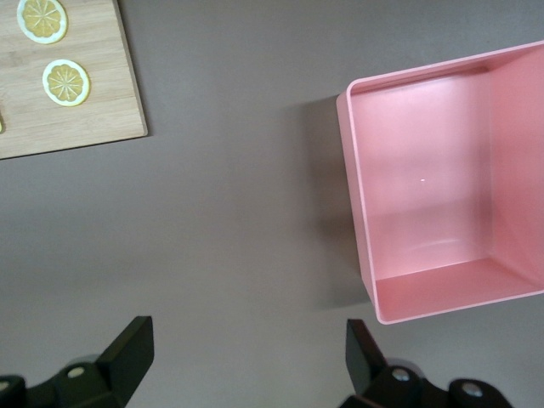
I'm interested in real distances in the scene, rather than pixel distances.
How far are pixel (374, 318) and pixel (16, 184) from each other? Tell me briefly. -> About 0.598 metres apart.
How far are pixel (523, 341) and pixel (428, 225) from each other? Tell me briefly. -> About 0.296 metres apart.
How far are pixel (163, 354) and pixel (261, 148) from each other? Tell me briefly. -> About 0.387 metres apart.
